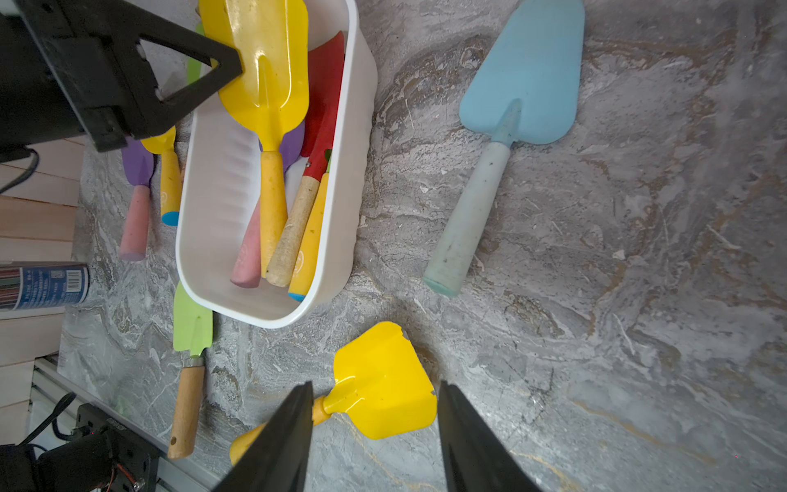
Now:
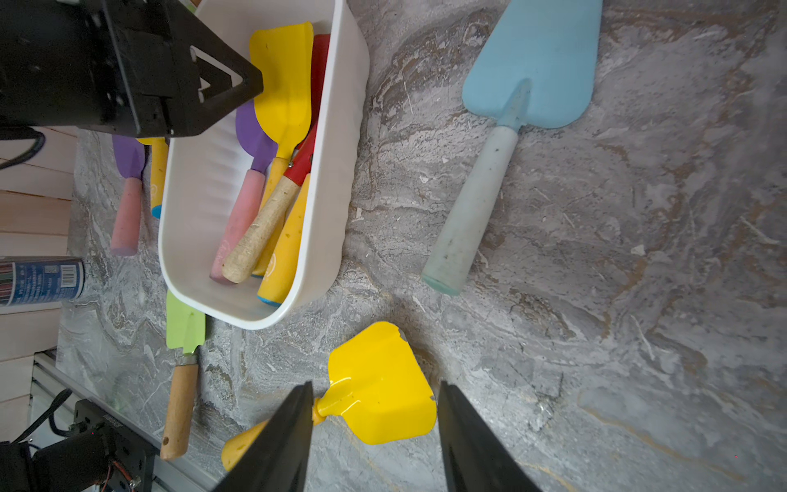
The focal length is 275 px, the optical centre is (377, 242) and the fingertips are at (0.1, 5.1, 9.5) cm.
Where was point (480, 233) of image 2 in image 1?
[477, 239]
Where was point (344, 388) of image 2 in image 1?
[349, 386]
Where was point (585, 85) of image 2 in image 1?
[570, 106]
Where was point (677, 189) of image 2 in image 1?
[652, 200]
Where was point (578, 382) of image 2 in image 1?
[567, 376]
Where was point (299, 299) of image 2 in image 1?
[317, 298]
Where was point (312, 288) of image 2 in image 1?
[328, 289]
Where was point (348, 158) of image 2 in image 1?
[359, 165]
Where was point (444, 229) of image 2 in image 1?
[443, 235]
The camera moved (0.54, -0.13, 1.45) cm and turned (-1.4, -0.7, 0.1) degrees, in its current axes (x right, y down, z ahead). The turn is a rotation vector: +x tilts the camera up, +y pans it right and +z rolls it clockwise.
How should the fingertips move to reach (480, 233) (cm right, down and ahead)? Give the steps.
Same point in image 1: (477, 239)
Lens distortion: small
With the camera's turn undone = (477, 239) rotated by (1.4, 0.7, -0.1) degrees = (481, 232)
Parallax in x = 481 − 480 = 1 px, too small to triangulate
Depth by eye ≈ 16.5 cm
Right of the camera = (x − centre x) × depth ÷ focal length = (480 − 377) × 16.5 ÷ 275 = 6.2 cm
Down from the camera = (y − centre y) × depth ÷ focal length = (233 − 242) × 16.5 ÷ 275 = -0.5 cm
Offset = (right, down, depth) − fingertips = (6.2, -0.5, 16.5) − (0.1, 5.1, 9.5) = (6.1, -5.6, 7.0) cm
Between the fingers? no
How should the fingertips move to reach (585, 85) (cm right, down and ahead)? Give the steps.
Same point in image 1: (570, 106)
Lens distortion: small, but non-square pixels can throw off triangulation
Depth by eye ≈ 15.9 cm
Right of the camera ≈ 12.1 cm
Down from the camera ≈ -8.5 cm
Offset = (right, down, depth) − fingertips = (12.1, -8.5, 15.9) − (0.1, 5.1, 9.5) = (12.0, -13.6, 6.4) cm
Between the fingers? no
